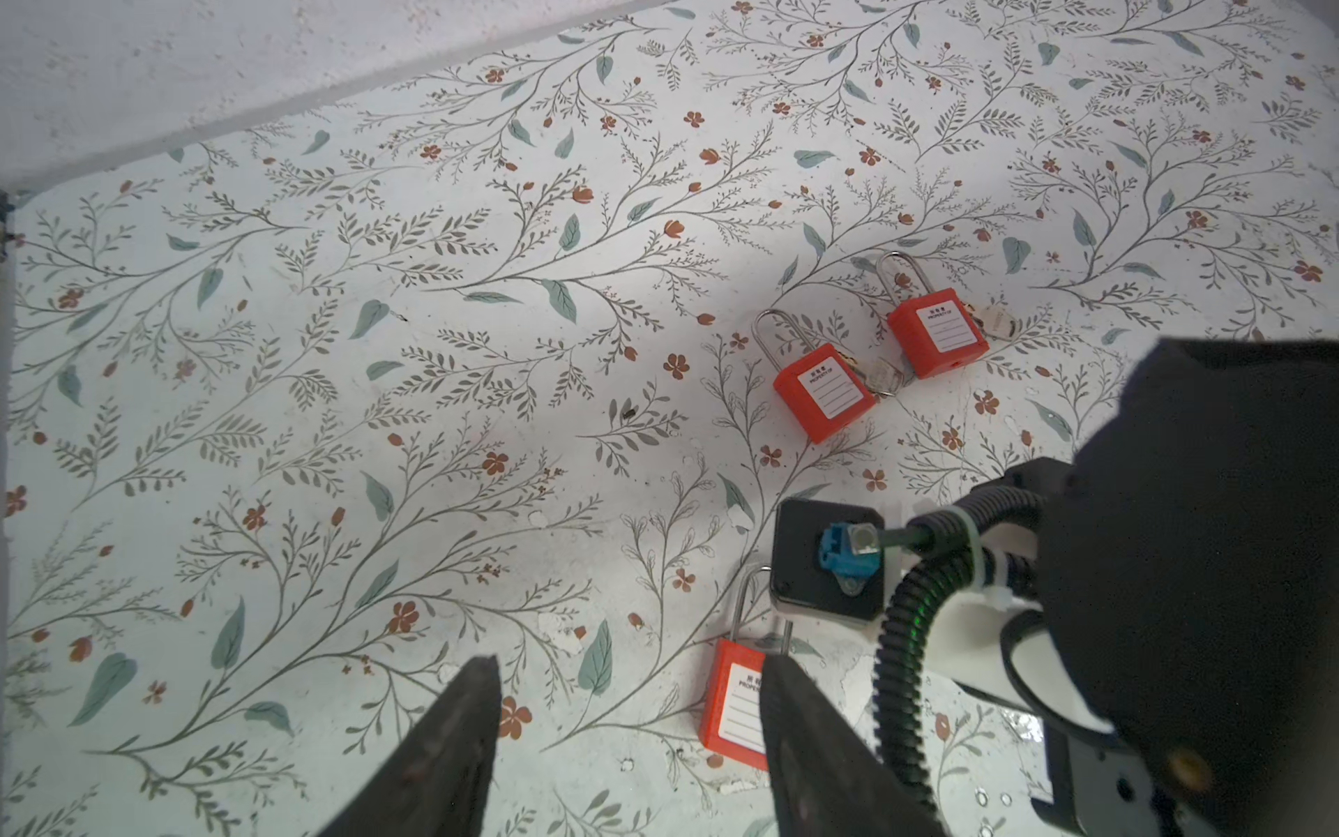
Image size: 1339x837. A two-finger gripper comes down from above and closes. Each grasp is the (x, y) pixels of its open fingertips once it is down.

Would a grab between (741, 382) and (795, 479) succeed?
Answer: No

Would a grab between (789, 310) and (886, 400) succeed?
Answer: No

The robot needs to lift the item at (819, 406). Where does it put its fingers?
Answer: [[787, 359], [852, 441]]

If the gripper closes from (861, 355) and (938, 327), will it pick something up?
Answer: No

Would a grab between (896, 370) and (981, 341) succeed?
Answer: Yes

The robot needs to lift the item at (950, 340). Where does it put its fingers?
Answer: [[881, 363], [981, 324]]

